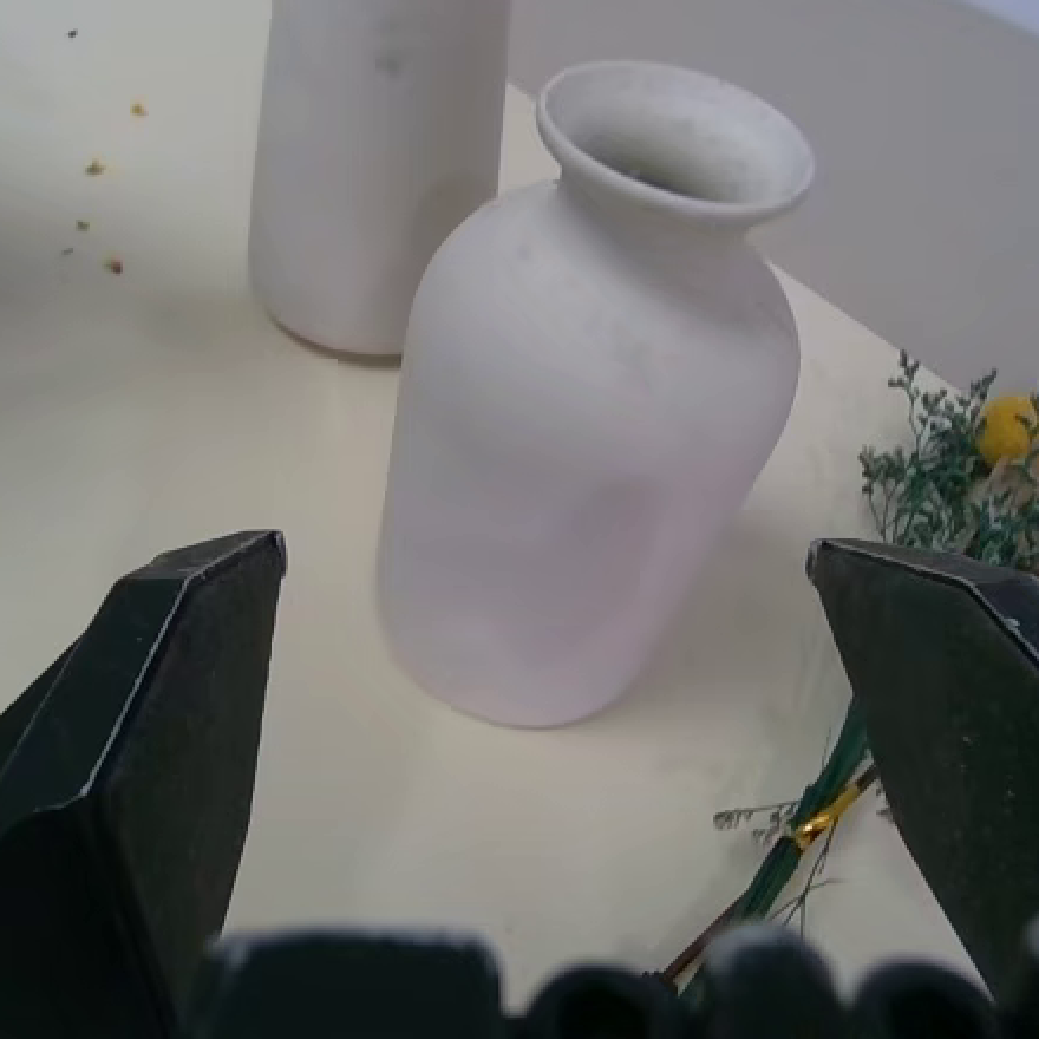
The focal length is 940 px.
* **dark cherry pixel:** Not in this picture.
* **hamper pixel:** Not in the image.
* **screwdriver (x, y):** Not in frame.
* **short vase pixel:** (584, 404)
